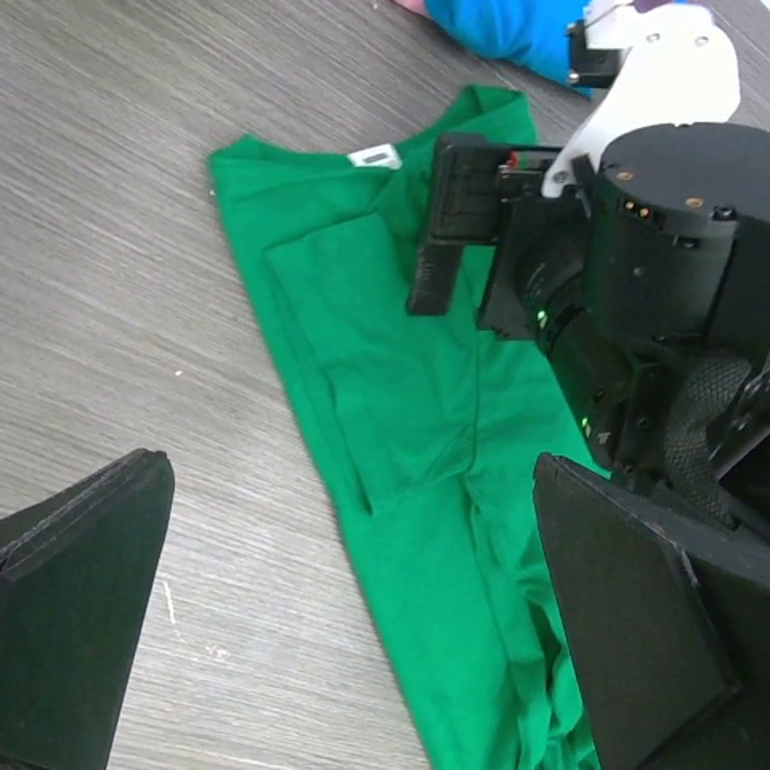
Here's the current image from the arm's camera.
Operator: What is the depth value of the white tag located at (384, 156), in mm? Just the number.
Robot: 388
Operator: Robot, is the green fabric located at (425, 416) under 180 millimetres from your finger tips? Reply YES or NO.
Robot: NO
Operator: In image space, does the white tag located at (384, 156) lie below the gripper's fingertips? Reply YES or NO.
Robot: NO
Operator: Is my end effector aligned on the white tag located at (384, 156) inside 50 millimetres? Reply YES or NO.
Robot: NO
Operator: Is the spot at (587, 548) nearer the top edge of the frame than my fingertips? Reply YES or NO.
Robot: NO
